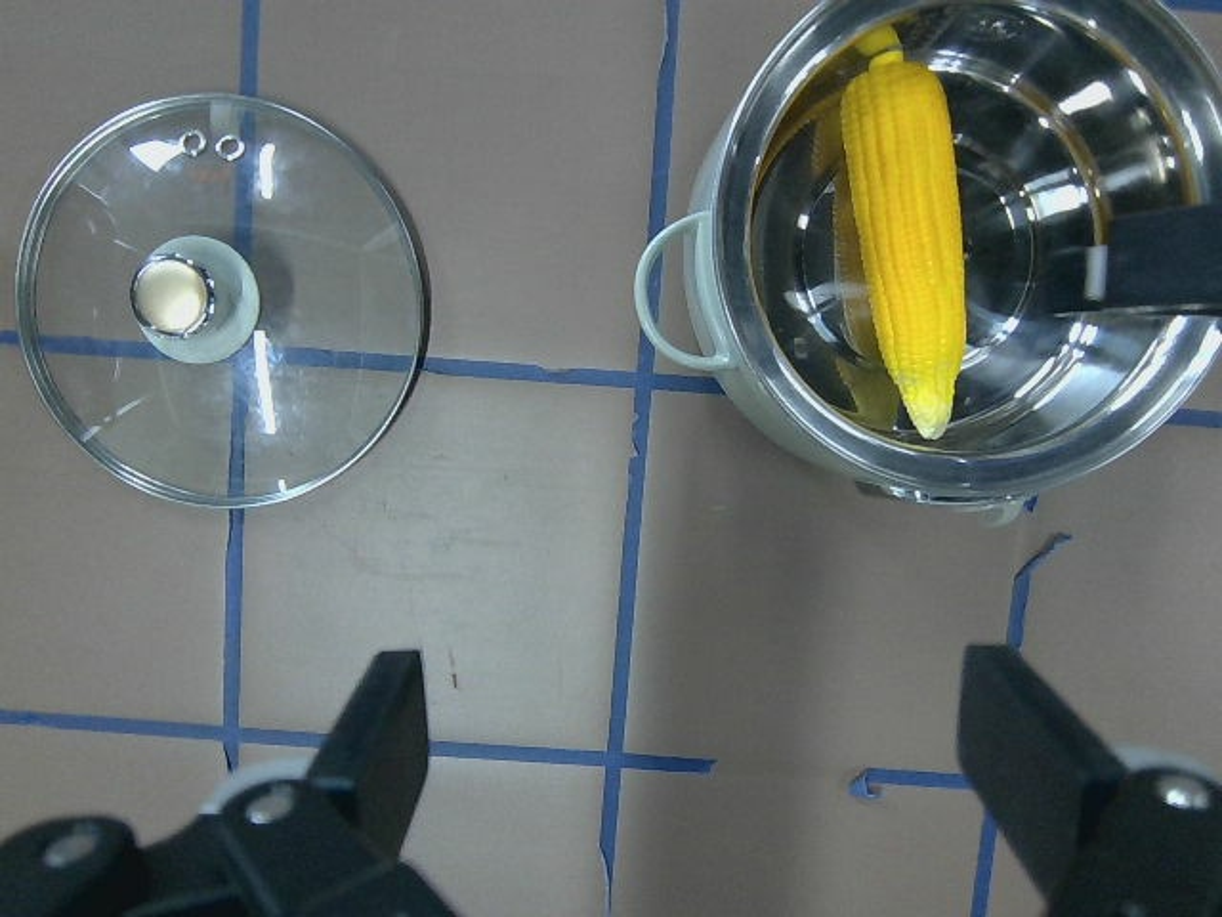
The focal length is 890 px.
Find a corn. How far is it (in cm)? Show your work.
Pixel: (892, 109)
Edges: (859, 240), (961, 225)
Size in pixels = sqrt((961 - 859)^2 + (240 - 225)^2) = 103 px
Actual size ≈ 4.8 cm
Distance from the camera = focal length * actual size / size in pixels = 890 * 4.8 / 103 = 41.5 cm
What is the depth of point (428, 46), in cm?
50.7
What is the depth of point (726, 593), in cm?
53.9
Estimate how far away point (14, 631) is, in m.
0.540
